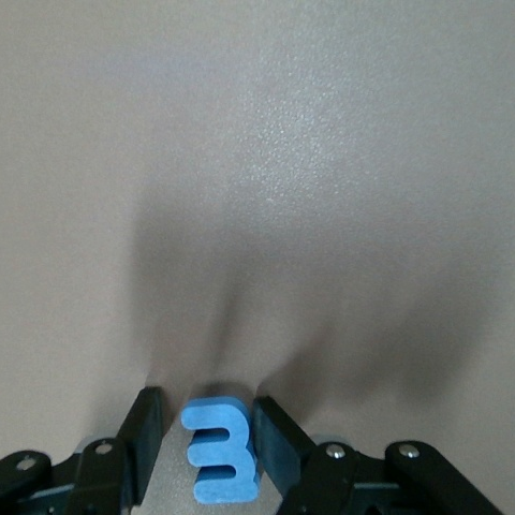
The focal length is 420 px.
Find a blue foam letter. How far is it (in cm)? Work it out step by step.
Position in the image: (220, 447)
Edges: (188, 456), (252, 445)
Apparent size = sqrt((252 - 188)**2 + (456 - 445)**2) = 65 px
Real size ~ 2.2 cm
Distance = focal length * real size / apparent size = 420 * 2.2 / 65 = 14.2 cm
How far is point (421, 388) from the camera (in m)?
0.143
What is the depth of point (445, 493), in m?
0.091
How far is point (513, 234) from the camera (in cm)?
13.5
